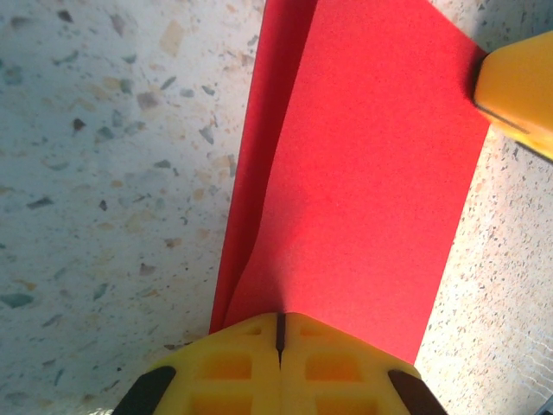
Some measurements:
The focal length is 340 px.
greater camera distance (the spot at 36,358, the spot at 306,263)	the spot at 306,263
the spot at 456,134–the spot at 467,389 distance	173 mm
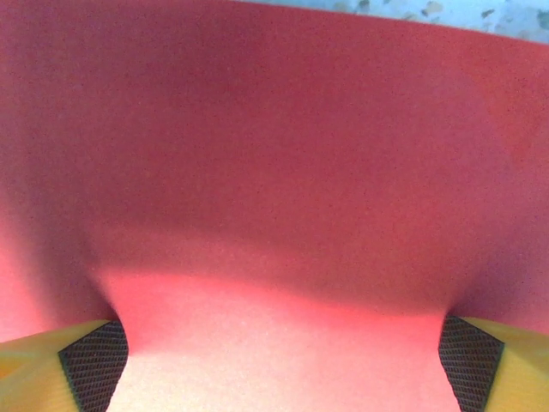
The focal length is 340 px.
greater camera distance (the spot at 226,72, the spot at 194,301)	the spot at 194,301
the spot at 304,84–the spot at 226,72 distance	16 mm
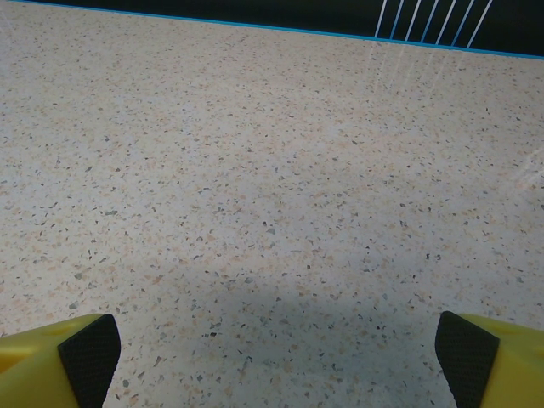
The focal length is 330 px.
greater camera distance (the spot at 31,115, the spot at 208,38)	the spot at 208,38
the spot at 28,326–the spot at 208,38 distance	319 mm
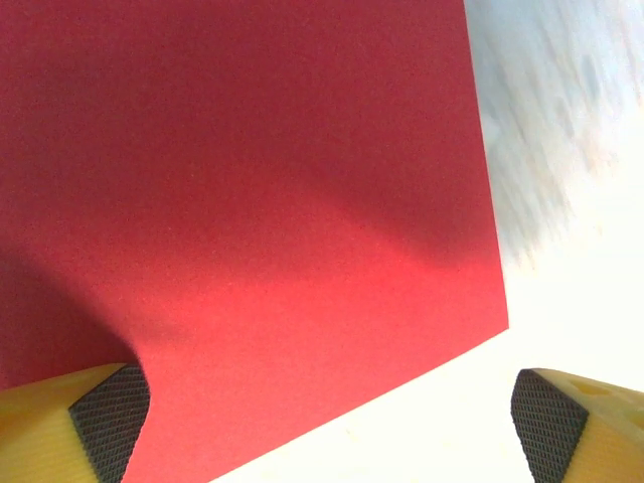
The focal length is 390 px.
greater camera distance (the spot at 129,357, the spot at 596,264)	the spot at 596,264
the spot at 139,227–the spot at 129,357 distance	31 mm
